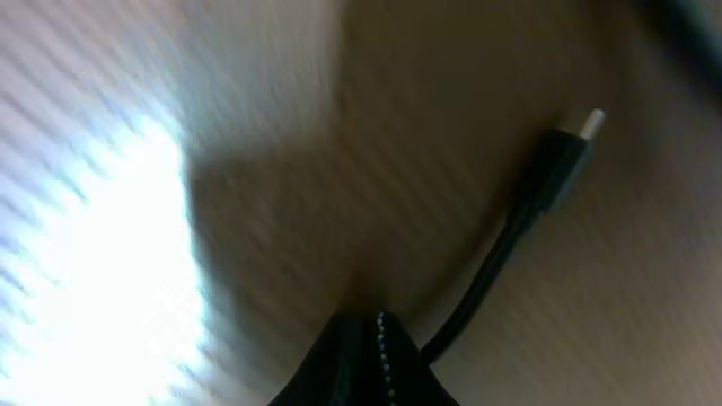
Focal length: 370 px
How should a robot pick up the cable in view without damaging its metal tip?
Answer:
Grip it by the black plastic housing behind the tip, and avoid squeezing or bending the metal.
Farther one, point (106, 18) or point (256, 335)?
Answer:
point (256, 335)
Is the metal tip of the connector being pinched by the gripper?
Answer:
No, the metal tip is out in the open, away from the dark gripper at the bottom edge.
farther from camera: point (584, 220) than point (36, 152)? Yes or no?
Answer:
yes
Kindly provide the distance between point (520, 151) and the plug at pixel (564, 159). (in inches)
Answer:
approx. 0.4 inches
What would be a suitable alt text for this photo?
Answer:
A blurry close-up of a black cable with a metal-tipped connector on a brown surface, with a bright glare at left and a dark gripper at the bottom.
Determine whether the plug at pixel (564, 159) is located at a distance greater than 5.7 inches from the camera. Yes or no?
Answer:
no
